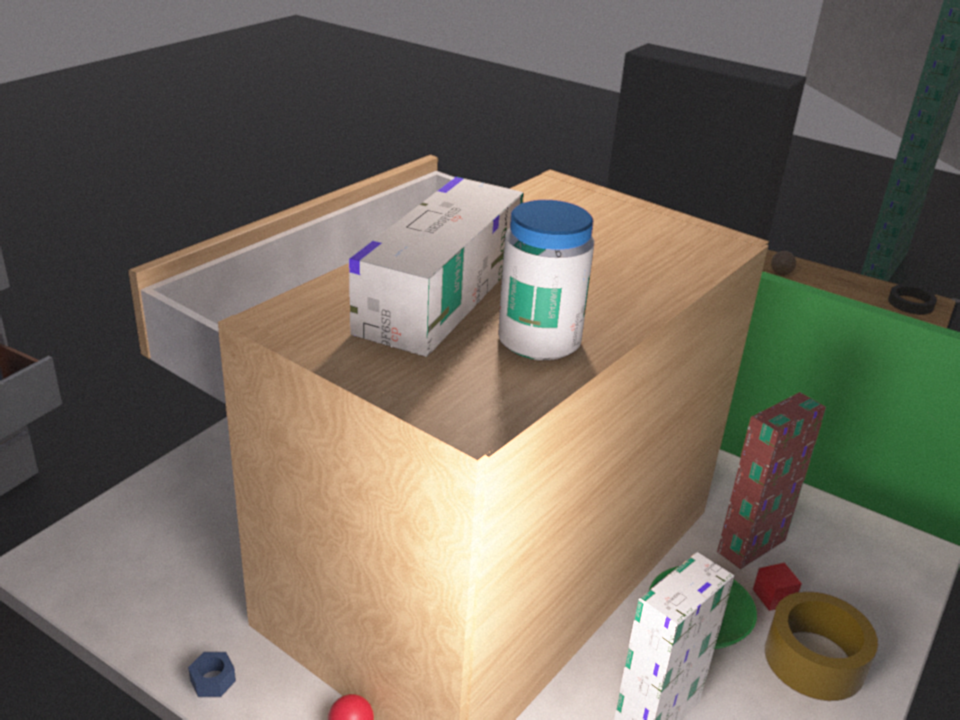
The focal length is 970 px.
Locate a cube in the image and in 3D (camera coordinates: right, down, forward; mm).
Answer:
[775,584], at (323, 246, 1058)

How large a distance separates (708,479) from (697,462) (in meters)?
0.07

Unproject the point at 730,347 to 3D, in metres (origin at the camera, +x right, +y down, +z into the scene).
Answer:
(0.268, -0.013, 1.035)

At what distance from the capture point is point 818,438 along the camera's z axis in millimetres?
1425

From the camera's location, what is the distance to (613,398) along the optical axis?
0.82 m

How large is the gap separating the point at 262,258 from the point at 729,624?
63.7 cm

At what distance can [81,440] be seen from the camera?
2.68 m

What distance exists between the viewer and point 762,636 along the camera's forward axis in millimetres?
1038

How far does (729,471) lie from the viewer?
127.7cm

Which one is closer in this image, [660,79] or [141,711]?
[141,711]

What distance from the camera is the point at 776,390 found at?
1.43 m

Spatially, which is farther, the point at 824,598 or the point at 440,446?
the point at 824,598

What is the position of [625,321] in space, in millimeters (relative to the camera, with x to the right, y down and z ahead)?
(129, -34, 856)

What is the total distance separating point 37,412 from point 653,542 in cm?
170.9

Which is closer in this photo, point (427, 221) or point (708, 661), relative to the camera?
point (427, 221)

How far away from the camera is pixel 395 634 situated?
836mm

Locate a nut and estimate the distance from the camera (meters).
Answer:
[212,683], 0.922 meters

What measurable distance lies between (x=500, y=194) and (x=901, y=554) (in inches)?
26.56

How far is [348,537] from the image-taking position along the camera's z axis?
0.82 m
